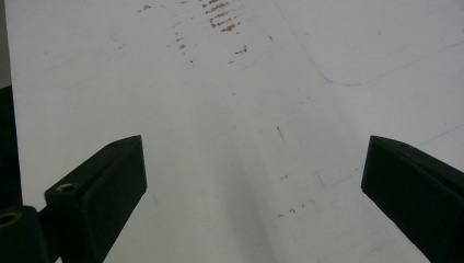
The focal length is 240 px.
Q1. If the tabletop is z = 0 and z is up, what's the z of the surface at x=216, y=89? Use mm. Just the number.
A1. 0

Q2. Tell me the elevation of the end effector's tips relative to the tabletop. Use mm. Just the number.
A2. 100

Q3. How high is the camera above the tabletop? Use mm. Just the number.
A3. 208

